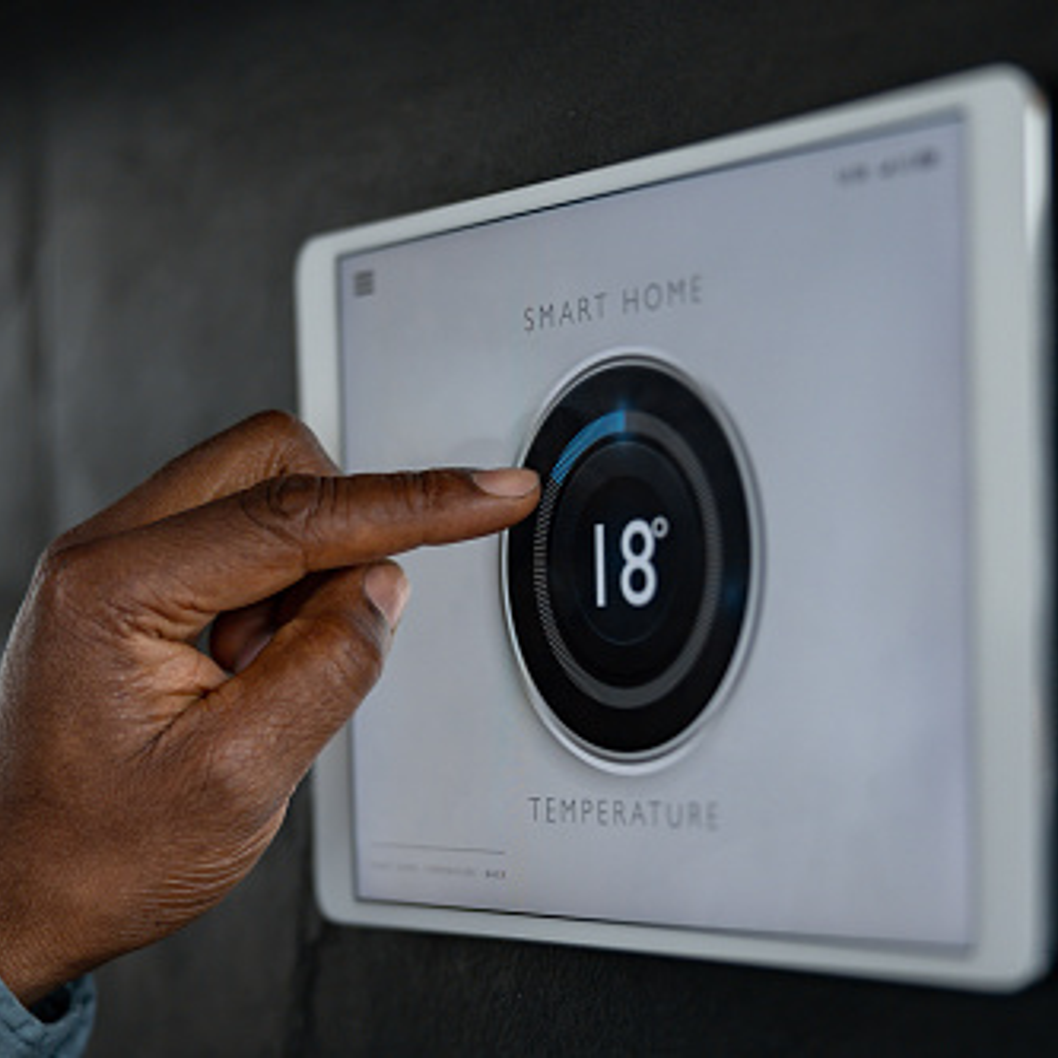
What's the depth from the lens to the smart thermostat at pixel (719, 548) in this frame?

55.6 cm

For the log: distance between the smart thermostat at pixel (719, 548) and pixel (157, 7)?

24.2 cm

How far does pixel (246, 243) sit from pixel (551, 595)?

14.3 cm

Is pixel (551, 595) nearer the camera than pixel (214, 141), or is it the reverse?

pixel (551, 595)

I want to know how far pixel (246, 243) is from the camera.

67.4 cm

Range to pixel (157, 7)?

69.5 cm

